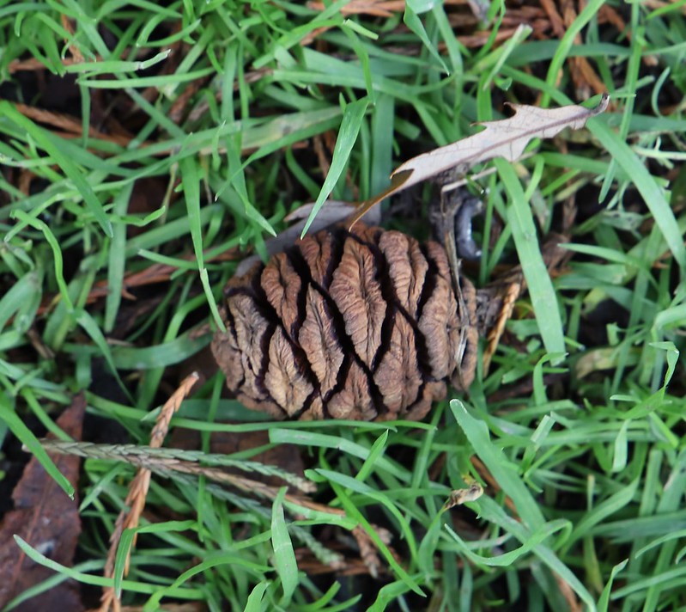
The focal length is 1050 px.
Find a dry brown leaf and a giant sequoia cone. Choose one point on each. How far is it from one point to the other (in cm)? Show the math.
Dry brown leaf: pixel (488, 145), depth ≈ 23.6 cm
Giant sequoia cone: pixel (349, 329), depth ≈ 22.1 cm
Gap in the image plane ≈ 5.1 cm
Depth gap = 23.6 - 22.1 = 1.5 cm
Total distance = √(gap in the image plane² + depth gap²) = √(5.1² + 1.5²) = 5.3 cm
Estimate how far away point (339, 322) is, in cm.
22.3
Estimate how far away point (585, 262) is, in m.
0.26
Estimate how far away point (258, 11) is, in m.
0.24
